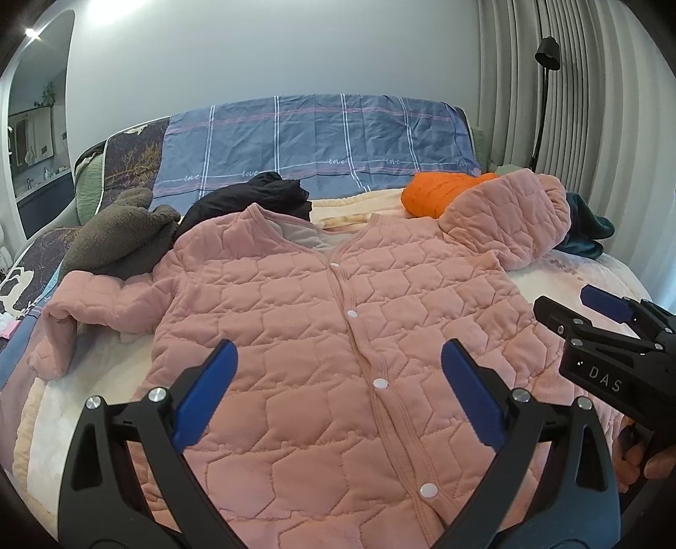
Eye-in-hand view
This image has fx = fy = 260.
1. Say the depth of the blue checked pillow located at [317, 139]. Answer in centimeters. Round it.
102 centimeters.
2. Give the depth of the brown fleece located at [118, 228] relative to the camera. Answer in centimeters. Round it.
29 centimeters.
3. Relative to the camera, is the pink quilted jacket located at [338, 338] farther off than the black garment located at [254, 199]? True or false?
False.
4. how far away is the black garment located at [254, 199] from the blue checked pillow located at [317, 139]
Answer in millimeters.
767 millimeters.
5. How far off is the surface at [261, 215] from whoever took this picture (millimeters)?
365 millimeters.
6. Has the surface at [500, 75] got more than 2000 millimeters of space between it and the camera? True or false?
False.
